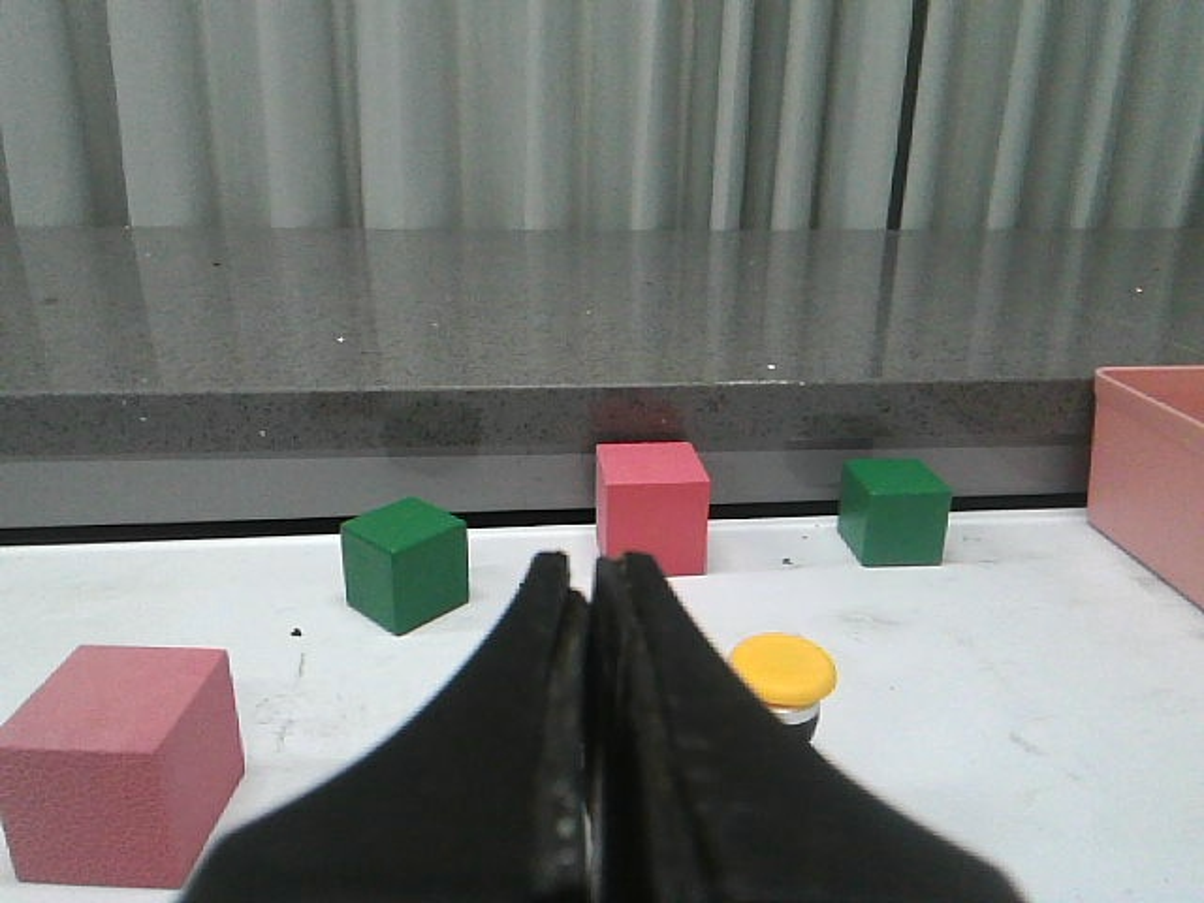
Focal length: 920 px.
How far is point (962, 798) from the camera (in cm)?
37.4
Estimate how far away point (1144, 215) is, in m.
1.253
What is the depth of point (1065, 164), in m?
1.216
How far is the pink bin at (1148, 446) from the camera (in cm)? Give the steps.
True span ≈ 12.4 cm
Opposite edges: (1145, 367), (1145, 563)
Span in the image = 563 − 367 = 196 px
Distance = focal length × true span ÷ span in the image = 920 × 12.4 ÷ 196 = 58.2 cm
